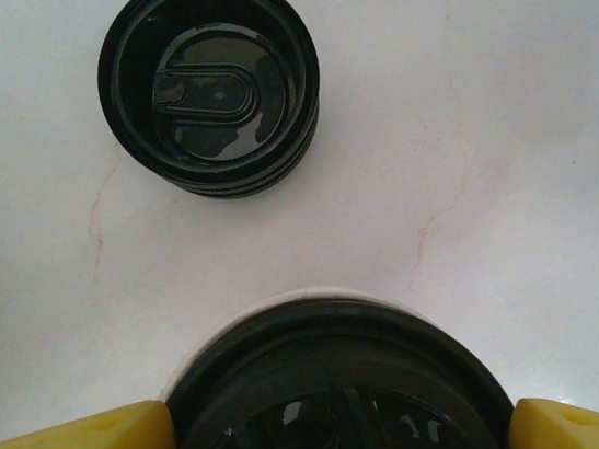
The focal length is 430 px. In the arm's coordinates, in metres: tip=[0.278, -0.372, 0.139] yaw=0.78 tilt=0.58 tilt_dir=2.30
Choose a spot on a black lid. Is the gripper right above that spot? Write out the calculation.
Black lid: pixel (208, 84)
Where the gripper would land: (339, 422)
Offset right in the picture ≈ -0.054 m
Offset up in the picture ≈ 0.125 m
Picture right, in the arm's axes = (cos(yaw), sin(yaw)) = (cos(0.78), sin(0.78)) = (0.711, 0.703)
Picture up, in the arm's axes = (-sin(yaw), cos(yaw)) = (-0.703, 0.711)
Move = offset right × picture right + offset up × picture up = -0.054 × (0.711, 0.703) + 0.125 × (-0.703, 0.711) = (-0.126, 0.051) m
New position = tip + move = (0.278, -0.372) + (-0.126, 0.051) = (0.152, -0.321) m
Distance to move = √((-0.126)² + 0.051²) = 0.136 m
Lined up (within 0.02 m)? 0.136 ≥ 0.02, so no
